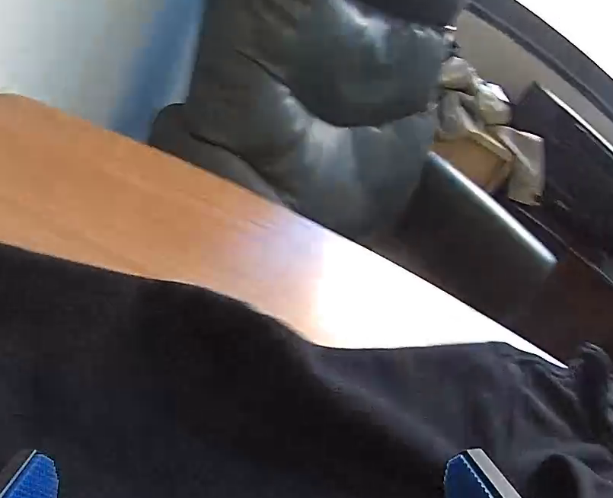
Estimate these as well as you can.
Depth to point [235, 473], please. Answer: Looks like 8.2 inches.
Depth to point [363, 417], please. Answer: Looks like 9.8 inches.
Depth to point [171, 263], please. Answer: Looks like 12.3 inches.
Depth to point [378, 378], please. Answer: Looks like 11.8 inches.
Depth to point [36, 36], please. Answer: Looks like 16.3 inches.
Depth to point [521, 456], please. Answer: Looks like 12.1 inches.
